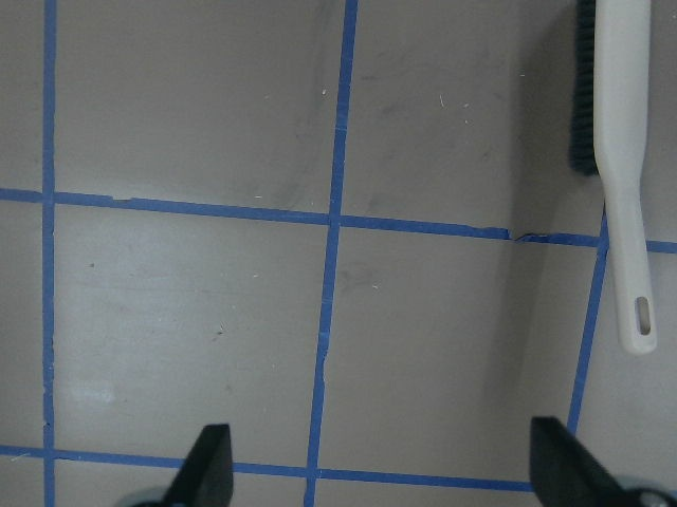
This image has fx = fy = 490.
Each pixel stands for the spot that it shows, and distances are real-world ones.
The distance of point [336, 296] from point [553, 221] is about 20.0 centimetres.
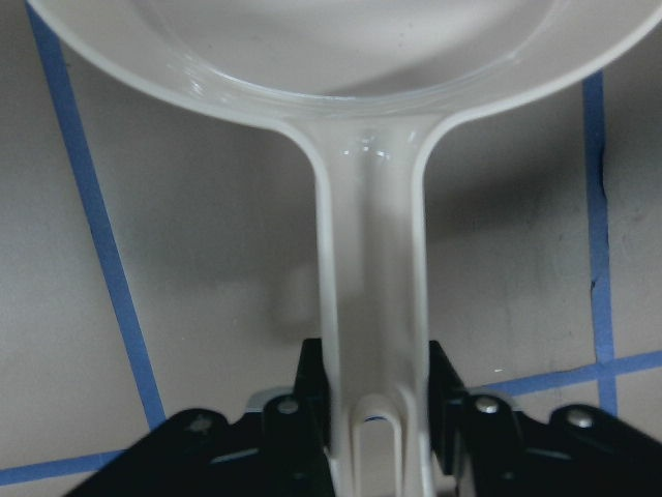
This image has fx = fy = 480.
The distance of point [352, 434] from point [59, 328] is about 17.1 centimetres.
